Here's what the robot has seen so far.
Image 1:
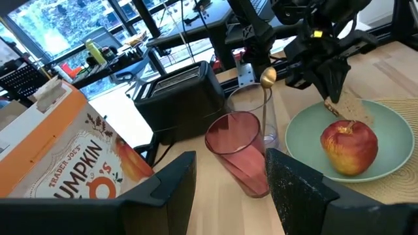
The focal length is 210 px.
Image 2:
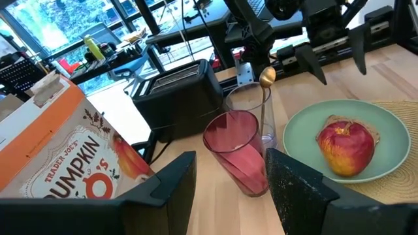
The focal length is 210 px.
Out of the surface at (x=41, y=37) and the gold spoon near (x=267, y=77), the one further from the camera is the surface at (x=41, y=37).
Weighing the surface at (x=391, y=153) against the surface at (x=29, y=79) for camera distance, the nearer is the surface at (x=391, y=153).
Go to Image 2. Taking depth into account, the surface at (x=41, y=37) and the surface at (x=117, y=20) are 1083 millimeters apart.
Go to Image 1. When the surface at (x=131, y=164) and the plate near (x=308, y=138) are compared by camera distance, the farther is the plate near (x=308, y=138).
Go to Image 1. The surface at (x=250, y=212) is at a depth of 382 millimeters.
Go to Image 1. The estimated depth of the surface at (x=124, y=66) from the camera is 1924 millimeters.
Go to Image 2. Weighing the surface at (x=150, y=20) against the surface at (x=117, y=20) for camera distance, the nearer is the surface at (x=150, y=20).
